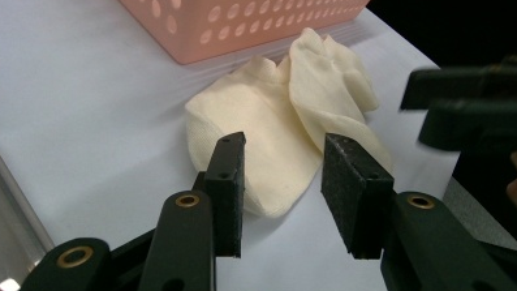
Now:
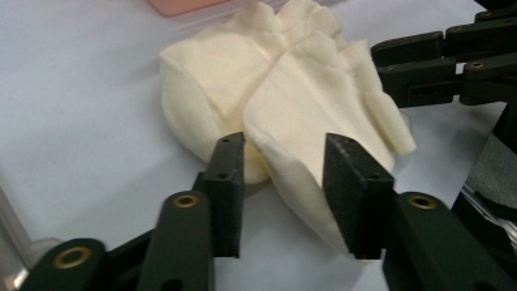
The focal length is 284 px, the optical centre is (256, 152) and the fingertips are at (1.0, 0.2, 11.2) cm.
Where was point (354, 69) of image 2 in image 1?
[342, 113]
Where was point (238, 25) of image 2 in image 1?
[245, 76]
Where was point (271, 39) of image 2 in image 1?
[274, 89]
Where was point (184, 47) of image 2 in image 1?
[202, 99]
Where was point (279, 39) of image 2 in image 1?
[281, 90]
